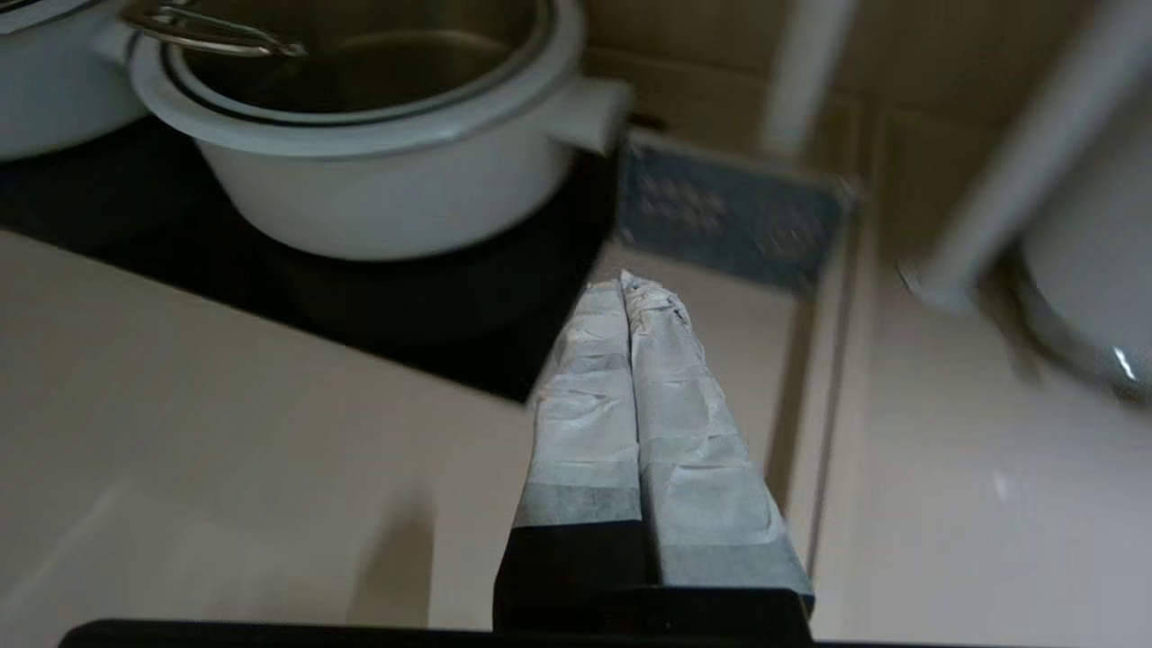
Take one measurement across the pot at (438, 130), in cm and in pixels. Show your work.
Physical span ≈ 30.0 cm
Edges: (179, 130), (619, 130)
Span in pixels = 619 - 179 = 440 px
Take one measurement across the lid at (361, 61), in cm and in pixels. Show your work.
Physical span ≈ 26.3 cm
Edges: (165, 61), (529, 61)
Span in pixels = 529 - 165 = 364 px
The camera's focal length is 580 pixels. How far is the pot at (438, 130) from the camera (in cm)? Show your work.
Depth = focal length · physical span / span in pixels = 580 · 30.0 / 440 = 39.5 cm
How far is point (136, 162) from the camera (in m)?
0.519
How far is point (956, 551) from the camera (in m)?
0.306
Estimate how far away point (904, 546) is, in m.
0.309
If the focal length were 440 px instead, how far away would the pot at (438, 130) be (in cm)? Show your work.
Depth = focal length · physical span / span in pixels = 440 · 30.0 / 440 = 30.0 cm
